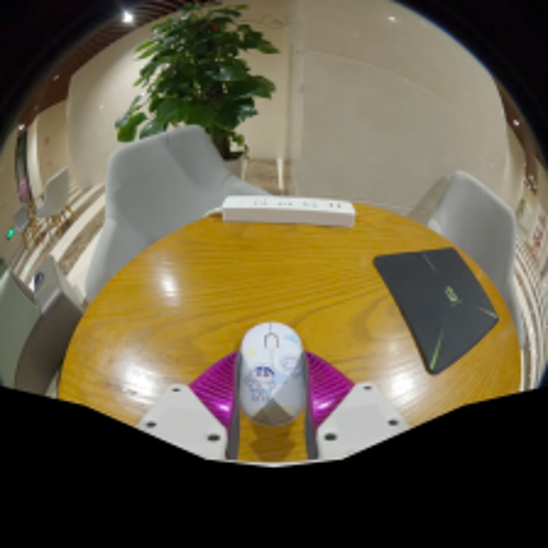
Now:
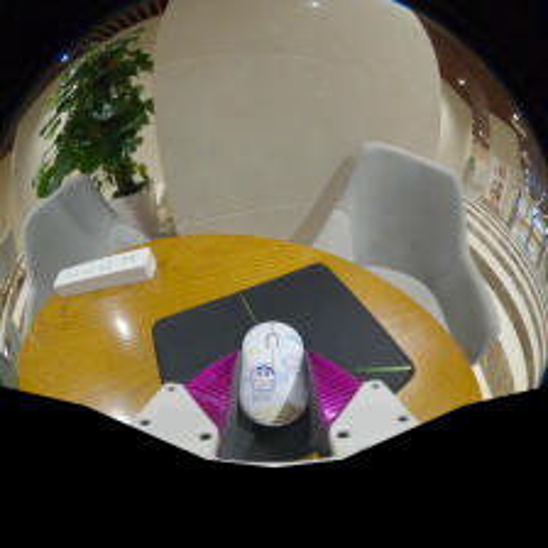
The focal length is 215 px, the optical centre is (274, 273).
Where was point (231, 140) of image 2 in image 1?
[364, 139]
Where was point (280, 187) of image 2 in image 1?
[391, 188]
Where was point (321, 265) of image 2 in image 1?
[454, 250]
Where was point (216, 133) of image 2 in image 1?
[354, 129]
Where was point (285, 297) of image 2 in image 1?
[442, 262]
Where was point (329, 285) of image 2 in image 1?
[459, 262]
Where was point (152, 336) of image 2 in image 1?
[374, 266]
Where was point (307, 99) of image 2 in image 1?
[421, 123]
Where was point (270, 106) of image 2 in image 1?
[396, 121]
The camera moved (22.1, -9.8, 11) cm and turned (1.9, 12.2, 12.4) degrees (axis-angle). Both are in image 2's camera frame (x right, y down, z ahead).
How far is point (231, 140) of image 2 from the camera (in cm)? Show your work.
Match in image 1: (364, 139)
Lens distortion: too large to triangulate
Estimated depth ≈ 58.4 cm
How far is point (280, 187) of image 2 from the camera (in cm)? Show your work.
Match in image 1: (391, 188)
Lens distortion: too large to triangulate
Estimated depth ≈ 75.9 cm
